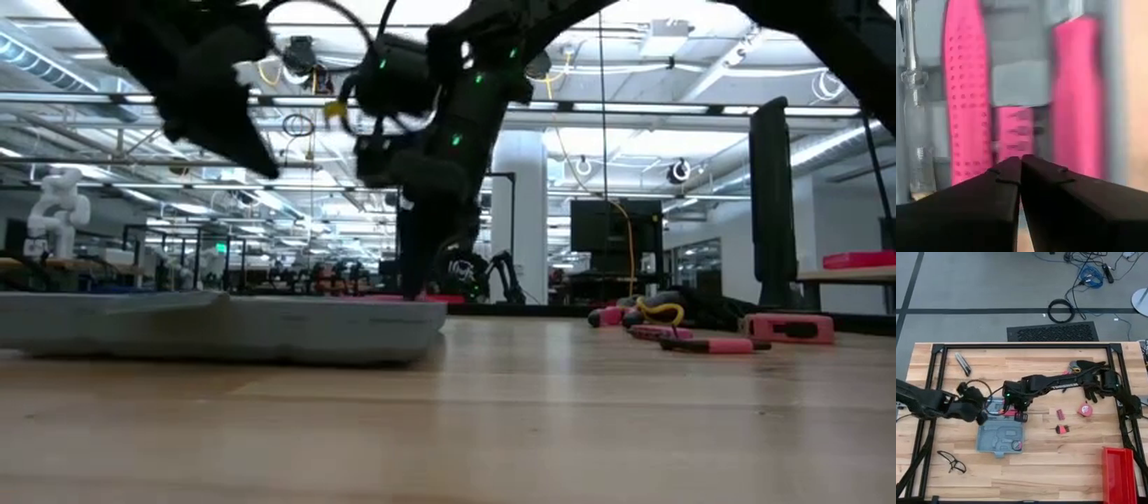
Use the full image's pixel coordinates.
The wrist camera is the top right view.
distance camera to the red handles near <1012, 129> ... 4.4 in
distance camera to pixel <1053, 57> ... 4.7 in
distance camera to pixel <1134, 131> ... 5.5 in
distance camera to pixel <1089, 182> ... 2.5 in
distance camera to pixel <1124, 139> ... 5.4 in
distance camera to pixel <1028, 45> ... 4.8 in
